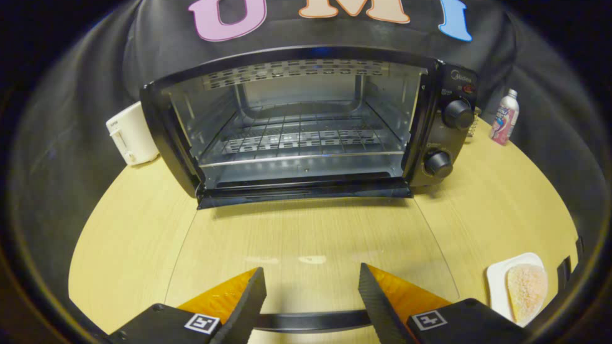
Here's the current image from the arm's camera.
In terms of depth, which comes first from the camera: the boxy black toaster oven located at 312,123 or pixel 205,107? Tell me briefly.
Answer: Pixel 205,107, it seems.
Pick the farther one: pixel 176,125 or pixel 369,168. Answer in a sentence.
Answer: Pixel 369,168 lies farther out.
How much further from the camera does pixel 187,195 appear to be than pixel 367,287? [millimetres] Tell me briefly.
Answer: 183 mm more distance.
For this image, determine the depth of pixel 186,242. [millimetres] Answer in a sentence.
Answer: That's 225 mm.
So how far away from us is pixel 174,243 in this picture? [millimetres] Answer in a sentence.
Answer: The depth is 221 mm.
